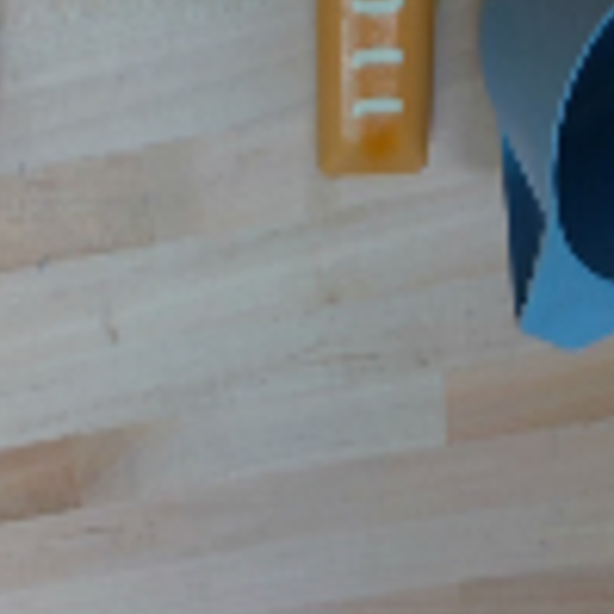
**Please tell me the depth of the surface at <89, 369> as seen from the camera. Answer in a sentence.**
Looking through the camera, the surface at <89, 369> is about 35.5 cm away.

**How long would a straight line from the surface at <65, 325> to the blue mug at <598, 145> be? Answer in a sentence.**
The actual distance between the surface at <65, 325> and the blue mug at <598, 145> is close to 23.5 cm.

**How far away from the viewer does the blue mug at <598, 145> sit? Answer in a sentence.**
The camera depth at the blue mug at <598, 145> is 31.0 cm.

